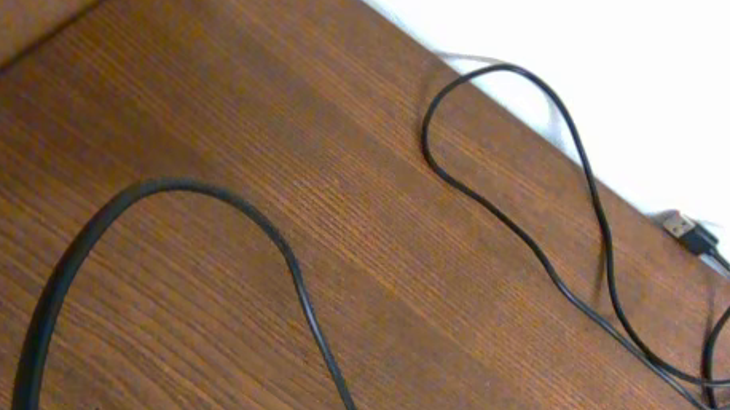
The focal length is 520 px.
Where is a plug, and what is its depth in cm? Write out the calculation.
Pixel: (692, 235)
Endpoints: (671, 215), (709, 250)
Apparent size = √((709 − 671)² + (250 − 215)²) = 52 px
Actual size ≈ 3.1 cm
Depth = focal length × actual size ÷ apparent size = 520 × 3.1 ÷ 52 = 31.0 cm
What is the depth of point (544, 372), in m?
0.255
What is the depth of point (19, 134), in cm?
21.8
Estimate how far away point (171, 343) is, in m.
0.209
